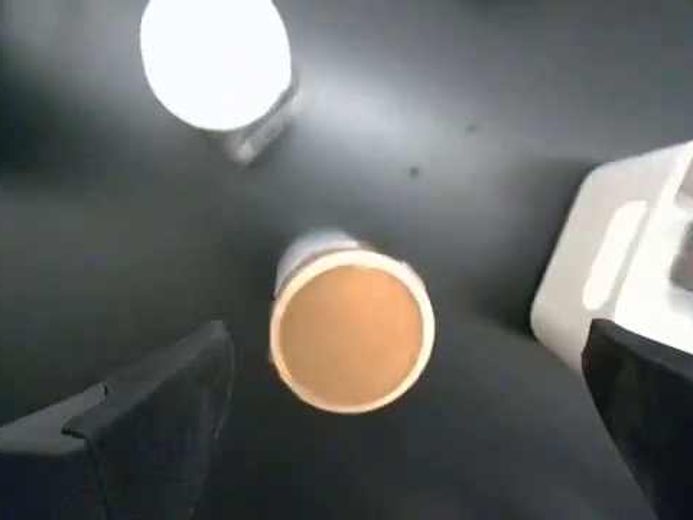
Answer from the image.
Q: Is the white-lidded jar seen at x=218, y=61 or is the spot at x=455, y=174 the farther one from the camera?
A: That would be the spot at x=455, y=174.
Q: how far away is the spot at x=137, y=464 from the camera in this shot
A: About 2.7in.
Q: How much distance lies between the spot at x=137, y=464 and the white-lidded jar seen at x=218, y=61, point to point?
A: approx 4.9in
Q: the depth at the spot at x=503, y=387?
A: It's about 12.3in away.
Q: Given the spot at x=664, y=373 and the spot at x=221, y=334, return the one farther from the camera.
A: The spot at x=221, y=334, I'd say.
Q: Of the two, the spot at x=49, y=499 and the spot at x=329, y=185, which one is farther back?
A: The spot at x=329, y=185 is more distant.
